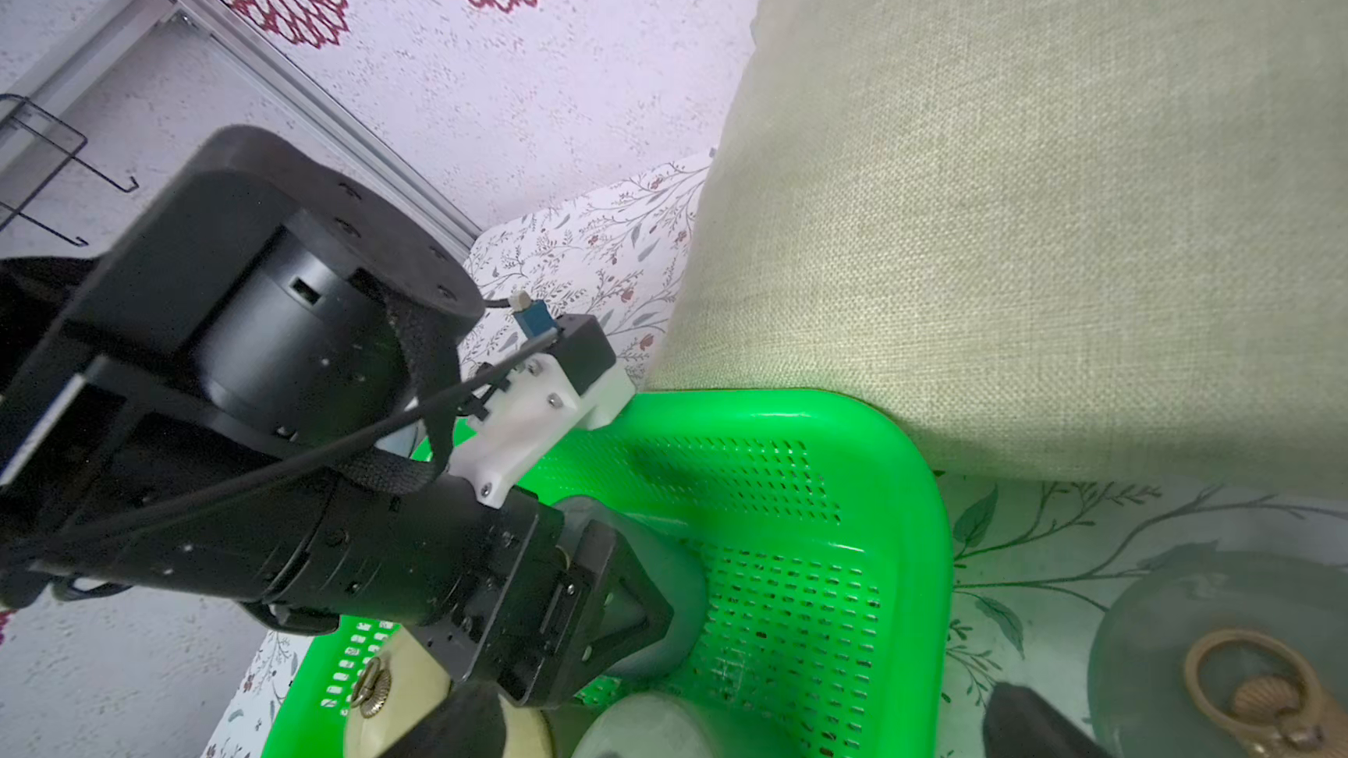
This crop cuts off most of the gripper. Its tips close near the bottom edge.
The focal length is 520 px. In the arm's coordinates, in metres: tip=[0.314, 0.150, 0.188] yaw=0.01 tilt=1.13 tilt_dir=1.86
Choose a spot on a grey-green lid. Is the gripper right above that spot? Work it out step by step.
Grey-green lid: pixel (1281, 717)
Going straight down, the gripper lands at: (889, 751)
Error right in the picture ≈ 0.091 m
Error up in the picture ≈ 0.004 m
Picture right, in the arm's axes = (cos(yaw), sin(yaw)) = (cos(0.01), sin(0.01)) = (1.000, 0.010)
Picture up, in the arm's axes = (-sin(yaw), cos(yaw)) = (-0.010, 1.000)
Move = error right * picture right + error up * picture up = 0.091 * (1.000, 0.010) + 0.004 * (-0.010, 1.000) = (0.091, 0.005) m
New position = tip + move = (0.314, 0.150) + (0.091, 0.005) = (0.405, 0.155) m
Length of the move = sqrt(0.091^2 + 0.005^2) = 0.091 m
Lined up (within 0.02 m)? 0.091 >= 0.02, so no
